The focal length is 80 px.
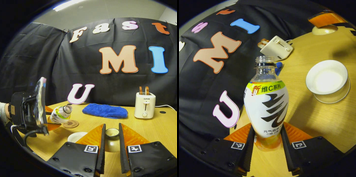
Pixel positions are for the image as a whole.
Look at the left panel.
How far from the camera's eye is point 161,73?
1.466ft

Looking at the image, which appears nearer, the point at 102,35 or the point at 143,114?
the point at 143,114

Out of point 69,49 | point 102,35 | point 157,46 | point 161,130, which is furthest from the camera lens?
point 69,49

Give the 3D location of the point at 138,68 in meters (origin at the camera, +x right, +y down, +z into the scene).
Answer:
(0.439, -0.223, 0.585)

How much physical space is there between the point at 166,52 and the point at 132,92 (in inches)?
23.38

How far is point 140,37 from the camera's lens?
52.6 centimetres

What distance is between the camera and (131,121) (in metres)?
0.38

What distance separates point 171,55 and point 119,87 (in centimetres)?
66.2

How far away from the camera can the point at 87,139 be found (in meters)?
0.09

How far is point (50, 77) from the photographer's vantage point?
1.29 m

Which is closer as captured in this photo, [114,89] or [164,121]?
[164,121]

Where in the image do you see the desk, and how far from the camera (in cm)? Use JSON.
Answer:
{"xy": [171, 130], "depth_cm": 15.3}

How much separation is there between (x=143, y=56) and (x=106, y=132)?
2.496 feet

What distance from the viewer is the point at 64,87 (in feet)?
3.85

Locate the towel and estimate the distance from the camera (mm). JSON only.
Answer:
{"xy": [105, 111], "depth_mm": 539}

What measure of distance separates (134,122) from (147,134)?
0.14 metres

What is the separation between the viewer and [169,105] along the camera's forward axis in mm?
403

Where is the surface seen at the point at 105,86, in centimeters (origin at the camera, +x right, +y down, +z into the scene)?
(18.4, -2.2, 80.6)

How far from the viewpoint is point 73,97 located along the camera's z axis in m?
0.95
